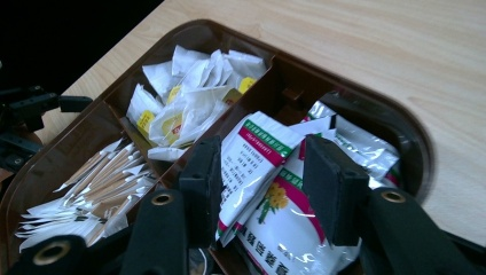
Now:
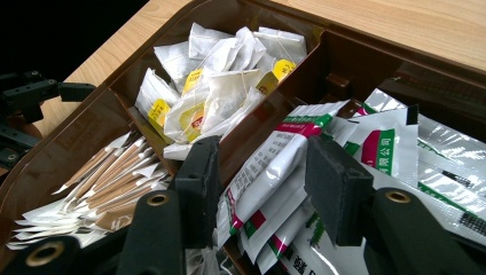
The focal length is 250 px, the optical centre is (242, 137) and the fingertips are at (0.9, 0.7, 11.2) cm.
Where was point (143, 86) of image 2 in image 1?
[133, 99]
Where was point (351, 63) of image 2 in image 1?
[298, 81]
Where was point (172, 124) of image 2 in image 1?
[155, 131]
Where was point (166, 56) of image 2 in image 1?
[153, 74]
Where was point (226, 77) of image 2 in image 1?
[199, 92]
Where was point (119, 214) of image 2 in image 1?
[111, 205]
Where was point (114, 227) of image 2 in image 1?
[106, 216]
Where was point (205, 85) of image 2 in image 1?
[183, 99]
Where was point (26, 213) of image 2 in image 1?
[31, 209]
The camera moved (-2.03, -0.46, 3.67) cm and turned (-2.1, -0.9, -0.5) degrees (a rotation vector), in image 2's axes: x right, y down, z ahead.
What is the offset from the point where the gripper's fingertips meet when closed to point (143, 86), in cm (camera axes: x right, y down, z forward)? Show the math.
In image 1: (133, 99)
Lens distortion: small
Without the rotation = (133, 99) rotated by (2.1, 0.9, 0.5) degrees = (137, 89)
Shift in x = 137 − 143 = -6 px, too small to triangulate
Estimated depth ≈ 21.3 cm
Right of the camera = (x − centre x) × depth / focal length = (143 − 242) × 21.3 / 250 = -8.4 cm
Down from the camera = (y − centre y) × depth / focal length = (86 − 137) × 21.3 / 250 = -4.3 cm
Offset = (right, down, depth) − fingertips = (-8.4, -4.3, 21.3) − (0.9, 0.7, 11.2) = (-9.3, -5.0, 10.1) cm
Would the fingertips close on that exact spot? no
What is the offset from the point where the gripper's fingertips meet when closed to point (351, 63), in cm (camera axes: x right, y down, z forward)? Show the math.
In image 1: (298, 81)
Lens distortion: small
Without the rotation = (298, 81) rotated by (2.1, 0.9, 0.5) degrees = (303, 72)
Shift in x = 303 − 351 = -48 px
Pixels from centre = 303 − 242 = 61 px
Depth = (focal length × move right − pixels from centre × move ahead) / shift = (250 × (-2.03) − 61 × 3.67) / (-48) = (-507.5 − 223.87) / (-48) = -731.37 / (-48) = 15.2 cm
Right of the camera = (x − centre x) × depth / focal length = (351 − 242) × 15.2 / 250 = 6.6 cm
Down from the camera = (y − centre y) × depth / focal length = (63 − 137) × 15.2 / 250 = -4.5 cm
Offset = (right, down, depth) − fingertips = (6.6, -4.5, 15.2) − (0.9, 0.7, 11.2) = (5.7, -5.2, 4.0) cm
Would the fingertips close on that exact spot? no
